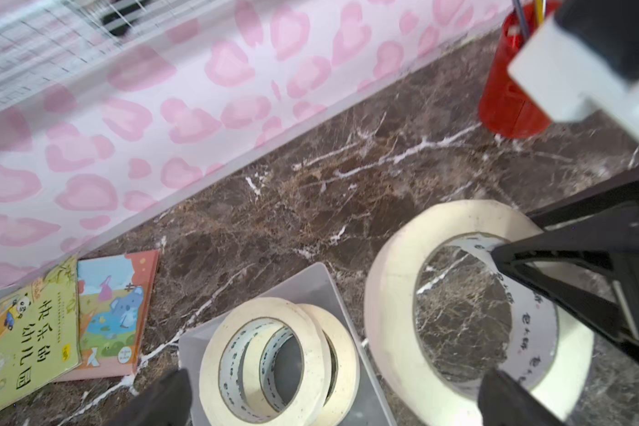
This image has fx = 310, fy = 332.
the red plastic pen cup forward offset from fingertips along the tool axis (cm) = 33.3
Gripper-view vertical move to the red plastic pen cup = up
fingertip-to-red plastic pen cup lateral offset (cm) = right 22.5
